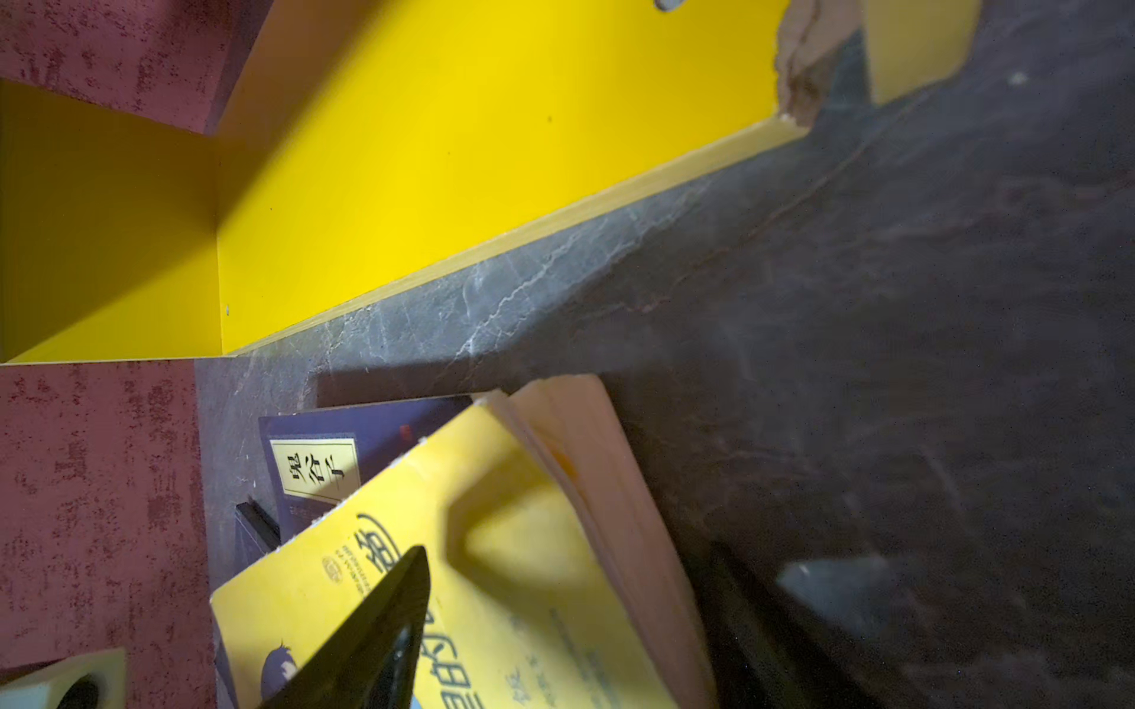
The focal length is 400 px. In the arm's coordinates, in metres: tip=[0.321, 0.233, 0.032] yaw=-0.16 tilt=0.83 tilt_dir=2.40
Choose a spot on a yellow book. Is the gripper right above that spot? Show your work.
Yellow book: pixel (557, 626)
Spot straight below the gripper: (556, 572)
Gap right in the image ≈ 0.006 m
Gap up in the image ≈ -0.006 m
Image right, in the arm's axes = (cos(yaw), sin(yaw)) = (cos(-0.16), sin(-0.16)) = (0.987, -0.159)
Image up, in the arm's axes = (-sin(yaw), cos(yaw)) = (0.159, 0.987)
Move = gap right · image right + gap up · image up = 0.006 · (0.987, -0.159) + (-0.006) · (0.159, 0.987) = (0.005, -0.007) m
Goal = tip + move = (0.321, 0.233) + (0.005, -0.007) = (0.326, 0.226) m
Length of the move = √(0.005² + (-0.007)²) = 0.009 m
Lined up (within 0.02 m)? 0.009 < 0.02, so yes
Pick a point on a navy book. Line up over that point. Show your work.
Navy book: pixel (328, 449)
Spot straight below the gripper: (556, 572)
Gap right in the image ≈ -0.138 m
Gap up in the image ≈ 0.002 m
Image right, in the arm's axes = (cos(yaw), sin(yaw)) = (cos(-0.16), sin(-0.16)) = (0.987, -0.159)
Image up, in the arm's axes = (-sin(yaw), cos(yaw)) = (0.159, 0.987)
Move = gap right · image right + gap up · image up = -0.138 · (0.987, -0.159) + 0.002 · (0.159, 0.987) = (-0.136, 0.024) m
Goal = tip + move = (0.321, 0.233) + (-0.136, 0.024) = (0.185, 0.257) m
Length of the move = √((-0.136)² + 0.024²) = 0.138 m
Lined up to begin with (within 0.02 m)? 0.138 ≥ 0.02, so no
